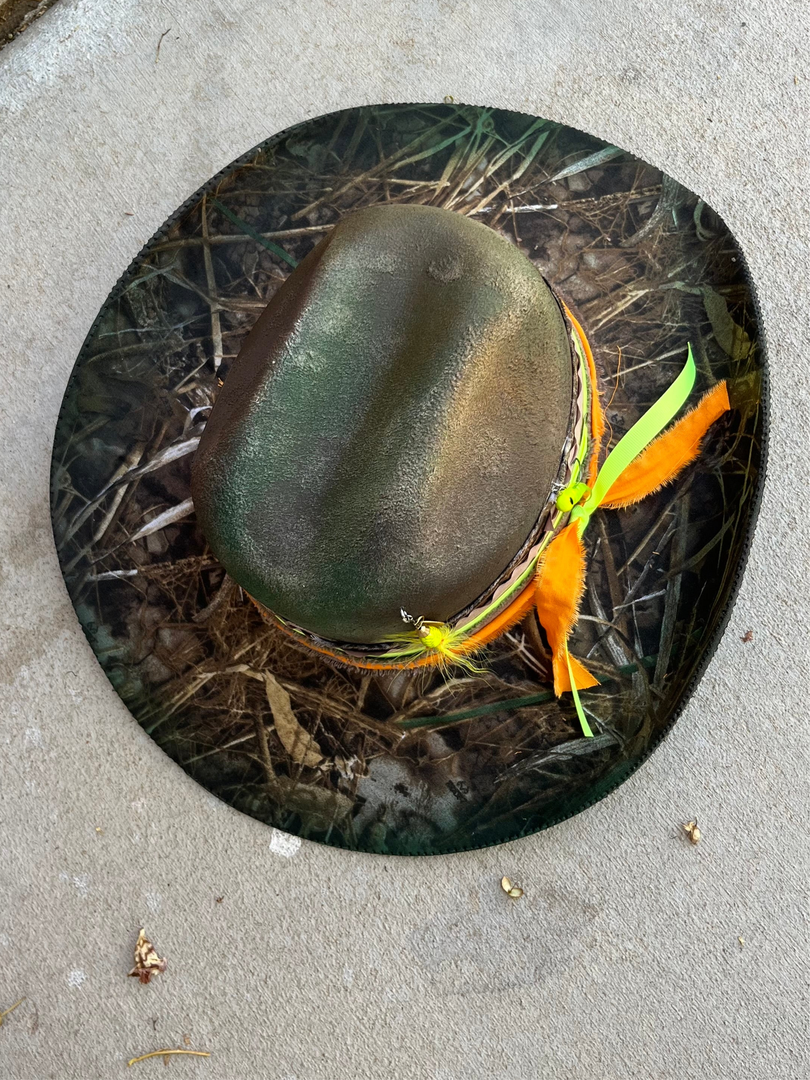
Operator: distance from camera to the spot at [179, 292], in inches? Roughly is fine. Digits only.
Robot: 24
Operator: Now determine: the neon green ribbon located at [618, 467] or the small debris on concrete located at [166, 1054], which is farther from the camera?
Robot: small debris on concrete
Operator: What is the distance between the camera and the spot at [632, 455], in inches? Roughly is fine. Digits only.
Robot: 22
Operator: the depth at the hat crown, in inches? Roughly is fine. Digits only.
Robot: 18
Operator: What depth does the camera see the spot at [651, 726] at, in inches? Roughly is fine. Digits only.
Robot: 23
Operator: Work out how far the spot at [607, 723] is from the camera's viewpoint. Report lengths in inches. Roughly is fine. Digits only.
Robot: 23
